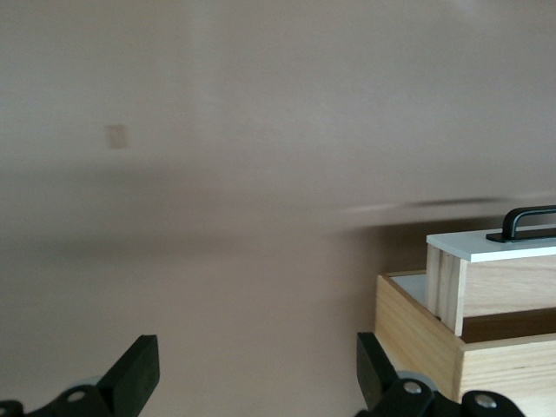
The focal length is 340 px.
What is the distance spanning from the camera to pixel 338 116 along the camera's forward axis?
472 mm

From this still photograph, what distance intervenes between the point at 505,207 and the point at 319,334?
0.37 metres

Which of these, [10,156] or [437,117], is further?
[437,117]

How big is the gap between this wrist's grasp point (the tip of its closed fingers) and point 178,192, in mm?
335

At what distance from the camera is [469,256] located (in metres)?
0.34

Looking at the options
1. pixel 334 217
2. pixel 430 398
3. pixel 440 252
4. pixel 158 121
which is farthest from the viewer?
pixel 334 217

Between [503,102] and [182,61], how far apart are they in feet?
1.54

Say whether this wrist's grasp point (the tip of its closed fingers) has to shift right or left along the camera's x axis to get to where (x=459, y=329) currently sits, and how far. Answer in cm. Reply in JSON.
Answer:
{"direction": "right", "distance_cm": 21.2}

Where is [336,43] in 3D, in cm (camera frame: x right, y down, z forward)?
(7.5, -22.6, 45.0)

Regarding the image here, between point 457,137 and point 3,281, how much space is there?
26.64 inches

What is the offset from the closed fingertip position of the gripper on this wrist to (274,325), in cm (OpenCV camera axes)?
(0.1, 11.6, 36.7)

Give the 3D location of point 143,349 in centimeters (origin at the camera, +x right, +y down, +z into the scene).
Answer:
(-5.6, 5.6, 13.6)

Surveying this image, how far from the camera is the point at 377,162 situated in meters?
0.50

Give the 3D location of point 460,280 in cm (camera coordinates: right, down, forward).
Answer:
(19.9, 7.5, 36.9)

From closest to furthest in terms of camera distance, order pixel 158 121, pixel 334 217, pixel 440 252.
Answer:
pixel 440 252, pixel 158 121, pixel 334 217

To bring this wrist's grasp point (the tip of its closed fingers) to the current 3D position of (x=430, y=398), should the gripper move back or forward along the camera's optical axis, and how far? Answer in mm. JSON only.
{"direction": "back", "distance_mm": 65}

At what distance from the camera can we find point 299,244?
1.661 ft

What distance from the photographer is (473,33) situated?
1.561 feet

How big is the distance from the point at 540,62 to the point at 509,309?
14.61 inches

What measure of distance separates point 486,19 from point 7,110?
2.118 ft

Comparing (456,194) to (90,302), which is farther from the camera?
(456,194)

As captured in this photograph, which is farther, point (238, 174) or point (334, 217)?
point (334, 217)

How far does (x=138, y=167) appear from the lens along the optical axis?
0.44 meters

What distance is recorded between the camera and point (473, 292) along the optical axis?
16.60 inches

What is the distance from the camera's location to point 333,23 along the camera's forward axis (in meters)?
0.44

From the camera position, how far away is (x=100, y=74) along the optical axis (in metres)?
0.41

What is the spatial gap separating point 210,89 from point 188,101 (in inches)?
1.29
